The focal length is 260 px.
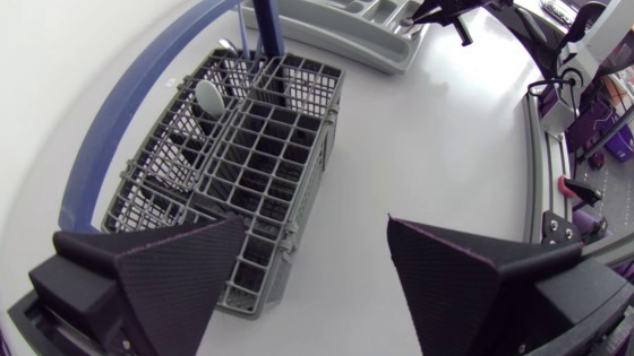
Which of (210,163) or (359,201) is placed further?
(359,201)

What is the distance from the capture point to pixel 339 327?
233mm

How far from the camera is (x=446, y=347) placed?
0.053 metres

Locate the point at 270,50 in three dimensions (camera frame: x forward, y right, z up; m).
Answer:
(0.218, -0.045, 0.120)

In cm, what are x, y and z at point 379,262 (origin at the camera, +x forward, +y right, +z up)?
(26.3, 6.7, -9.3)

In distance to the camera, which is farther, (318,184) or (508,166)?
(508,166)

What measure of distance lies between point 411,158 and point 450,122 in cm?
10.1

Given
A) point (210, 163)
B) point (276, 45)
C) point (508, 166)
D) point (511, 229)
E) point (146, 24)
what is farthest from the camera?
point (146, 24)

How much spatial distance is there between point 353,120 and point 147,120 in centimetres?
32.6

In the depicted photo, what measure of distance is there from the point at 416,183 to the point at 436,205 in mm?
38

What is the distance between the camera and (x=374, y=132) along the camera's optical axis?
0.334 m

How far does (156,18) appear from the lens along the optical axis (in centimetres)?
49.3

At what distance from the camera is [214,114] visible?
19.7cm

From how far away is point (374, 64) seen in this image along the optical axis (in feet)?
1.231

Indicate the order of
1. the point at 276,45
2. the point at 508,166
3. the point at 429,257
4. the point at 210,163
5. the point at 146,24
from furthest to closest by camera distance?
the point at 146,24
the point at 508,166
the point at 276,45
the point at 210,163
the point at 429,257

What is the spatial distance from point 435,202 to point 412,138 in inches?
3.76

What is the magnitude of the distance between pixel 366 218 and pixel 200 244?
23.3cm

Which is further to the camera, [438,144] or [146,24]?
[146,24]

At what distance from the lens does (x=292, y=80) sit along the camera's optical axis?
0.213 meters

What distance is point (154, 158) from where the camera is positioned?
0.178 meters

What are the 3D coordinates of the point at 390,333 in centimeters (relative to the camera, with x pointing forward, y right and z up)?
(22.9, 7.5, -16.8)

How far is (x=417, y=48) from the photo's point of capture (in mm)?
373

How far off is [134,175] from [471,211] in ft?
1.213
